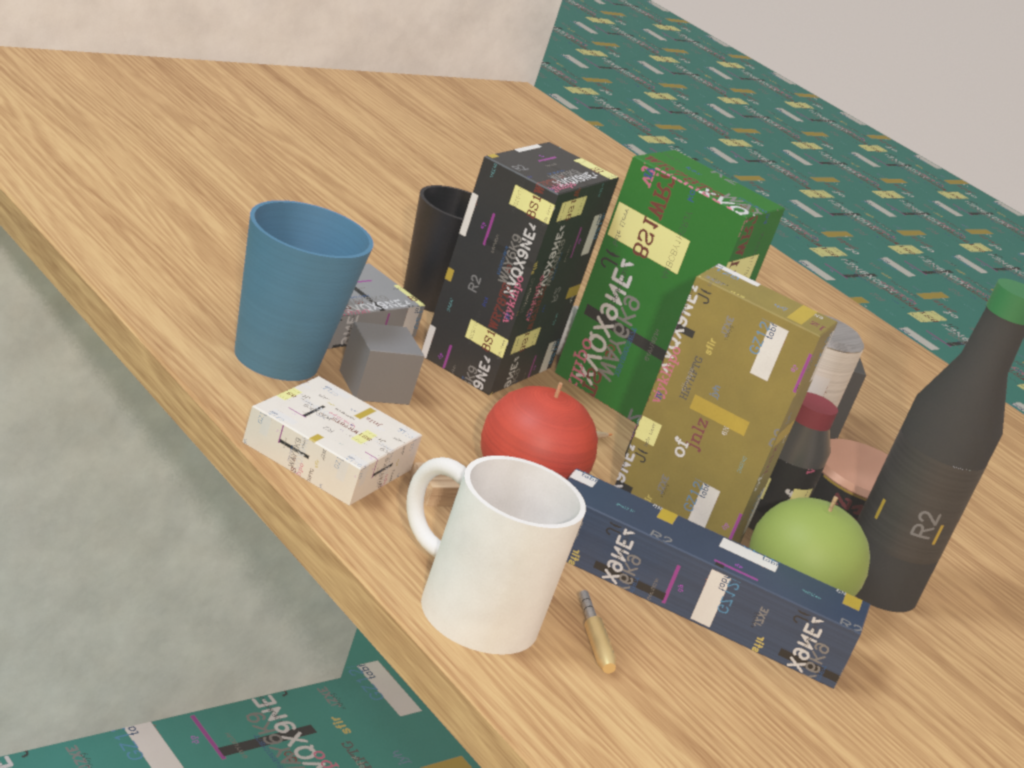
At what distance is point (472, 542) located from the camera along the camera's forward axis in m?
0.90

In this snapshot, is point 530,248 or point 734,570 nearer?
point 734,570

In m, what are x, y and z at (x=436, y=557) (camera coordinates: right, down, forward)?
(-0.043, 0.098, 0.933)

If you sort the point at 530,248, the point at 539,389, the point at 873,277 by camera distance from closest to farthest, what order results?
the point at 539,389 → the point at 530,248 → the point at 873,277

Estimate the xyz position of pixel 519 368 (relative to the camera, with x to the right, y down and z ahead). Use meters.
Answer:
(0.006, -0.012, 1.226)

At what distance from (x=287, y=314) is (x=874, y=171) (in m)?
4.91

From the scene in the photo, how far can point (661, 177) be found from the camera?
1.18 metres

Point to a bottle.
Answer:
(940,457)

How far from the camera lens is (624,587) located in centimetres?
102.4

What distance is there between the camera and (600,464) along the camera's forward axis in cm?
116.3

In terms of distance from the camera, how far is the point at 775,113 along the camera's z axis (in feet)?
19.82

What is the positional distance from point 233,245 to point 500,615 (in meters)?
0.50

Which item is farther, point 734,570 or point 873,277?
point 873,277

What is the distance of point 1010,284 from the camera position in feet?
3.40

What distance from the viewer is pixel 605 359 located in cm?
124.2

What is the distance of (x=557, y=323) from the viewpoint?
4.085 feet

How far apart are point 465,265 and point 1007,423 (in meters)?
0.57

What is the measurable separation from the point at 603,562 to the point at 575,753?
17.9 cm
